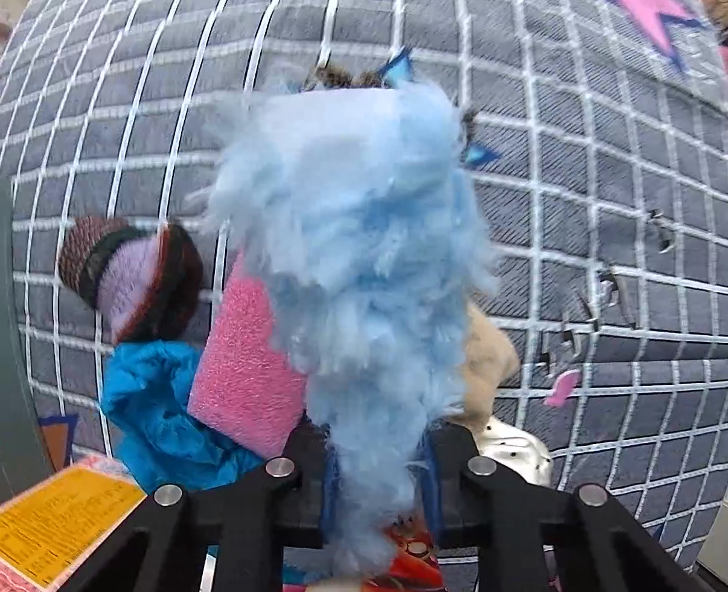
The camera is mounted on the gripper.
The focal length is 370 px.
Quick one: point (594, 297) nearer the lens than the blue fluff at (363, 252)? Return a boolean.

False

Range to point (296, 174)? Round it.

Approximately 7cm.

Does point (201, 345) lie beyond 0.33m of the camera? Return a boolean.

False

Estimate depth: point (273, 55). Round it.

18cm.

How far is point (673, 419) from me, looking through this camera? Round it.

18cm from the camera.

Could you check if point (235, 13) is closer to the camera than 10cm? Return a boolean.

False

